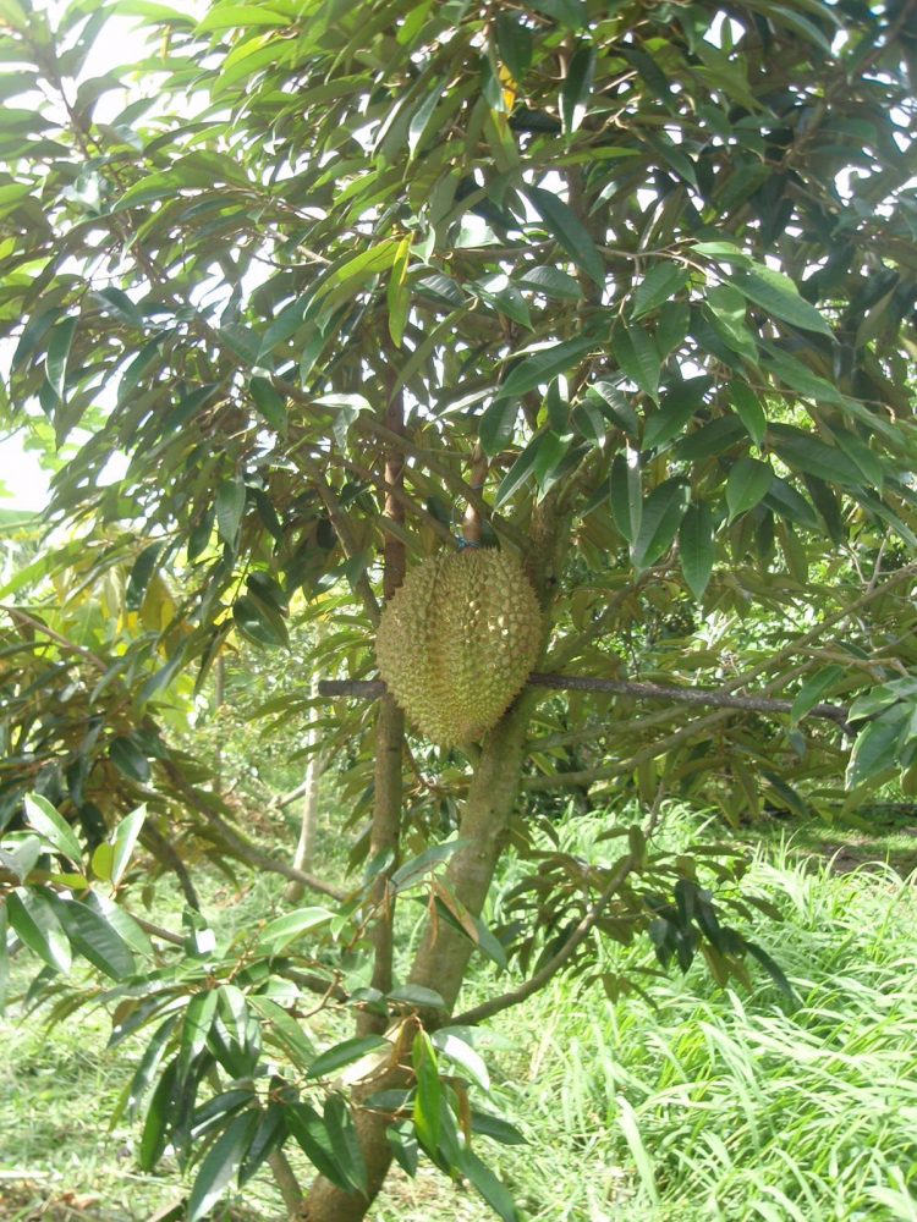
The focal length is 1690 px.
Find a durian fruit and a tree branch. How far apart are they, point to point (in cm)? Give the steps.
Durian fruit: pixel (459, 643), depth ≈ 224.1 cm
Tree branch: pixel (622, 688), depth ≈ 223.8 cm
Offset across the image ≈ 22.5 cm
Depth offset = 224.1 - 223.8 = 0.3 cm
Distance = √(offset across the image² + depth offset²) = √(22.5² + 0.3²) = 22.5 cm
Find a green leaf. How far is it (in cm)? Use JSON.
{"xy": [427, 1094], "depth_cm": 179.8}
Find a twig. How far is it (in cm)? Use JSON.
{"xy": [570, 941], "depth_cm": 250.8}
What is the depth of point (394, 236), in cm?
188.3
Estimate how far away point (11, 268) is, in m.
2.100
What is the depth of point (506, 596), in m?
2.237
